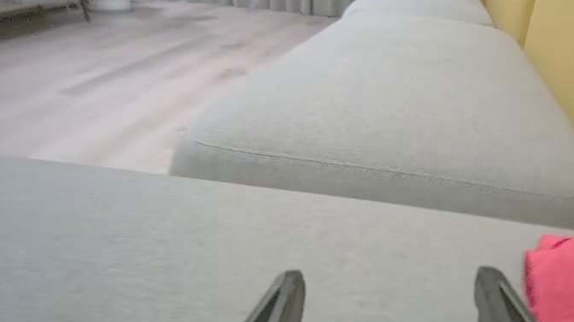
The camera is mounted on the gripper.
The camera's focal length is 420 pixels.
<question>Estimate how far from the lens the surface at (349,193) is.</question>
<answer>Somewhere near 18.9 in.</answer>
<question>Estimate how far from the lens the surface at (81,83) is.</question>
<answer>Somewhere near 74.8 in.</answer>
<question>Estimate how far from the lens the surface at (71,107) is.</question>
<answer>Somewhere near 65.1 in.</answer>
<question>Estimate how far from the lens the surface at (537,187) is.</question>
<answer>Somewhere near 16.9 in.</answer>
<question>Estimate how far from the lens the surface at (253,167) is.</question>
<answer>Somewhere near 20.2 in.</answer>
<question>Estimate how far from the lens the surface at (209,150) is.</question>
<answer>Somewhere near 21.1 in.</answer>
